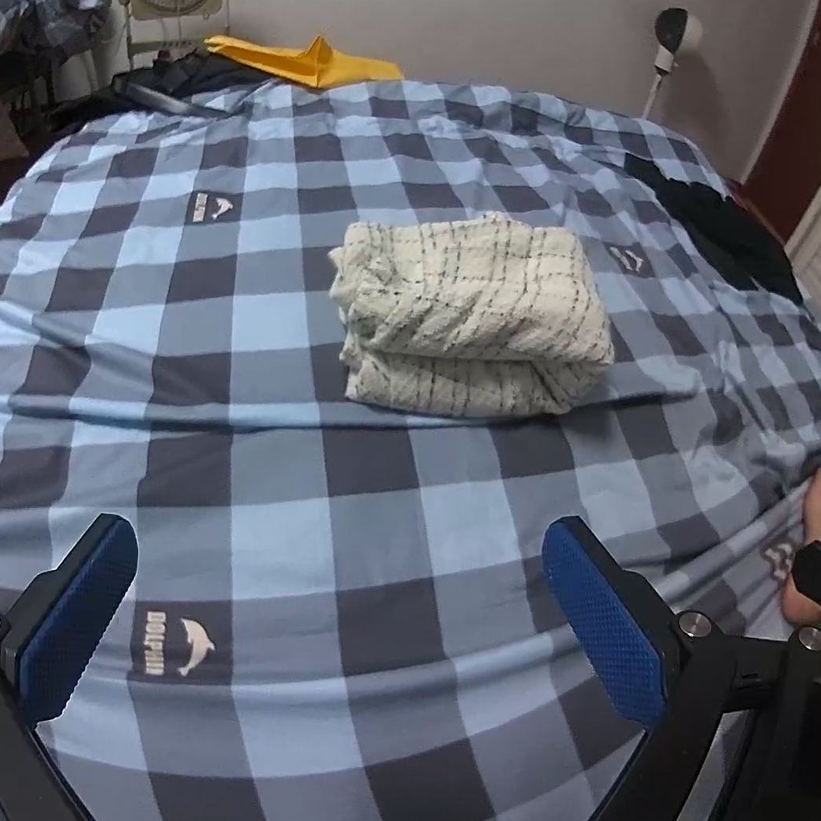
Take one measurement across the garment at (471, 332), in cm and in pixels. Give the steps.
Real size ≈ 17.6 cm
Edge pixels: (465, 221), (476, 416)
Apparent size = sqrt((476 - 465)^2 + (416 - 221)^2) = 195 px
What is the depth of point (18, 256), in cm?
55.8
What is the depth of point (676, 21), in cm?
139.5
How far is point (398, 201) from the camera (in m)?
0.672
